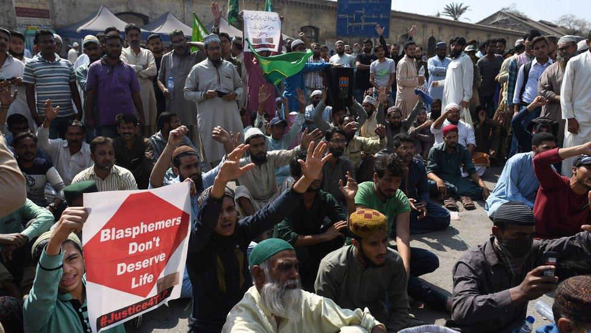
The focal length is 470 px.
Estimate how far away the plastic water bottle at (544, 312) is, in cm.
305.5
